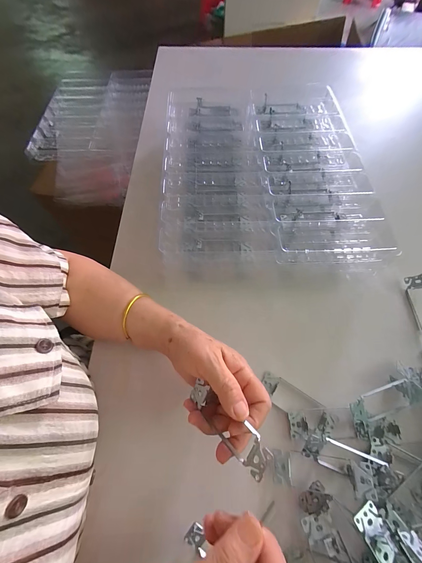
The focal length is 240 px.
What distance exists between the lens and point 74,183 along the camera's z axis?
0.709m

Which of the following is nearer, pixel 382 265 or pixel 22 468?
pixel 22 468

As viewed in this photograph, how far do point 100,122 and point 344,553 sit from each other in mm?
1035

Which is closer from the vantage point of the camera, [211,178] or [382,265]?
[382,265]

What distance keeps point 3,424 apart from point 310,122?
627mm

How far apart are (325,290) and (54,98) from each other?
0.993m

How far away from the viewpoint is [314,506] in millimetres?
273

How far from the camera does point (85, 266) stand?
35.6 centimetres

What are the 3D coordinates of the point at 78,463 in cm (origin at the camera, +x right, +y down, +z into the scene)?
(-11.3, 15.5, 20.9)

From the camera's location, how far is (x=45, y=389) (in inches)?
7.52

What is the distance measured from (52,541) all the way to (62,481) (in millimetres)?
36

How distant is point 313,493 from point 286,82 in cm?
114.5

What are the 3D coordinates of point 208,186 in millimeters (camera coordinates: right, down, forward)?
(-5, -165, 427)

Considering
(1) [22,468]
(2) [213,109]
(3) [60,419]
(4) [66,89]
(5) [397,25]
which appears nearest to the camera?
(1) [22,468]

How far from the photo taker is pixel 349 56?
2.367 feet

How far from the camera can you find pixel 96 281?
0.339 m

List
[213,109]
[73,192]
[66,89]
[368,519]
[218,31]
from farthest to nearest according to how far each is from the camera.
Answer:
[218,31], [66,89], [73,192], [213,109], [368,519]

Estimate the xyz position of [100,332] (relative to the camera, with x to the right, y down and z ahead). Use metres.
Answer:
(-0.152, 0.070, 0.337)

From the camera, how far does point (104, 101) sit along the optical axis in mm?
773

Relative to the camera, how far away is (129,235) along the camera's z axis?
59.9cm

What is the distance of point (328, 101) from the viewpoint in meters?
0.491

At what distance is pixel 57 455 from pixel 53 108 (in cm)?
96.2
